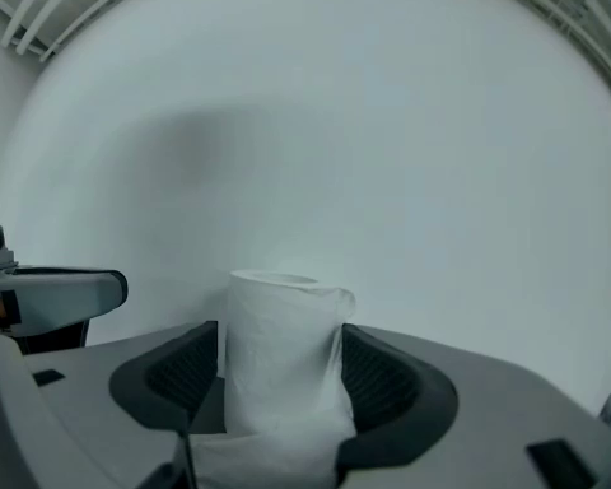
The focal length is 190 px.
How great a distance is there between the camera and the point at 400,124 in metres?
0.16

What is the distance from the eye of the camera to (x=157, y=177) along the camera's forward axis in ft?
0.53

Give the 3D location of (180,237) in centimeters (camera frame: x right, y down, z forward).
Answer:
(-11.5, -0.5, 15.5)

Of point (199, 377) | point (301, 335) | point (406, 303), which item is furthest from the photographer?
point (406, 303)

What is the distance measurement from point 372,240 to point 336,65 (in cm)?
19.5

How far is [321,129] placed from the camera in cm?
15.9

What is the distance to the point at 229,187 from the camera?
6.18 inches

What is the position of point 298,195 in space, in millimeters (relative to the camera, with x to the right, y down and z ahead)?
(-5, -40, 155)

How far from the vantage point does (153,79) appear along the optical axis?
171mm

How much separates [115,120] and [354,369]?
1.287 feet

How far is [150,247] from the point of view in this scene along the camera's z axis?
15.5 centimetres

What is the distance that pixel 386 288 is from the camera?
149mm

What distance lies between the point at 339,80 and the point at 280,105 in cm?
7.0

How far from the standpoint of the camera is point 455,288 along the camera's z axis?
147mm

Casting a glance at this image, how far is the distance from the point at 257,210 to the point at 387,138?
136mm

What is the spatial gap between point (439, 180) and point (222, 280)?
0.696 feet

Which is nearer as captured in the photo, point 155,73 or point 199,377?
point 199,377

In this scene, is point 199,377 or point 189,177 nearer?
point 199,377

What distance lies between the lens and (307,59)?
16.6 centimetres

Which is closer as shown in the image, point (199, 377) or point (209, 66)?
point (199, 377)

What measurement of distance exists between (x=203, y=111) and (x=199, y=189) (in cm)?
9.5

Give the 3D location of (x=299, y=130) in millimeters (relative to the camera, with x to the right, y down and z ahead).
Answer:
(-3, -104, 159)

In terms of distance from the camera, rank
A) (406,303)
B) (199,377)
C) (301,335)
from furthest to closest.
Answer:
(406,303)
(301,335)
(199,377)
